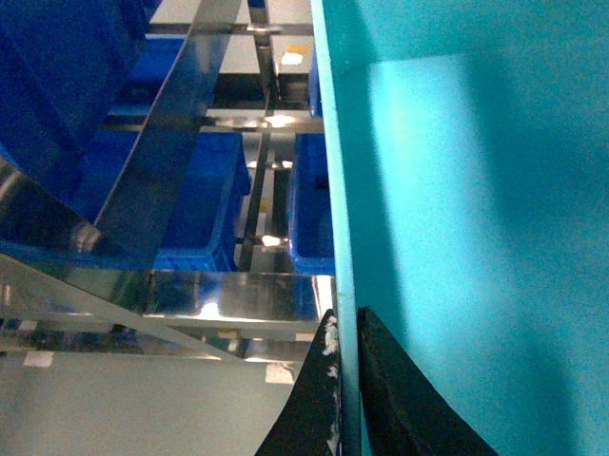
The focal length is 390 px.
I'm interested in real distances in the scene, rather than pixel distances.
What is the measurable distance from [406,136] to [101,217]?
195mm

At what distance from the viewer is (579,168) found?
193mm

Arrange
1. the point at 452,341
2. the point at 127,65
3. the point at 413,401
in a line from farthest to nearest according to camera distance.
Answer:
the point at 127,65
the point at 452,341
the point at 413,401

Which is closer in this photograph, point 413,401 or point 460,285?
point 413,401

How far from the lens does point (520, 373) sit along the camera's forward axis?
16.6 centimetres

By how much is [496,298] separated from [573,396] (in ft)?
0.163

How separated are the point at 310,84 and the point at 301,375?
875 millimetres

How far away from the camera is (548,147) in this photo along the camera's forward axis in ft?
0.647

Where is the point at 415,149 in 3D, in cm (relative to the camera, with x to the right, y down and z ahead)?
(5.3, -4.6, 20.2)

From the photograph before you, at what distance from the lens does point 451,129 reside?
203 millimetres

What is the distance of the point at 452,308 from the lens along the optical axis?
176 millimetres

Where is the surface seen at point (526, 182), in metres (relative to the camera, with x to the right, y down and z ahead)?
(0.108, -0.027, 0.193)

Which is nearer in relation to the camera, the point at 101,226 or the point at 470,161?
the point at 470,161

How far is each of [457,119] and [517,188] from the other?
1.90 inches

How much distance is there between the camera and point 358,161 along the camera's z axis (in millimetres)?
201

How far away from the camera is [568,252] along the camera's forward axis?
0.601 ft

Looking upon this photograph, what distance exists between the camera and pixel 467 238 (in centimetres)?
18.7

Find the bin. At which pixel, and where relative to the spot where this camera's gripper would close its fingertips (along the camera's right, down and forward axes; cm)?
(457, 190), offset (6.4, -4.6, 9.4)
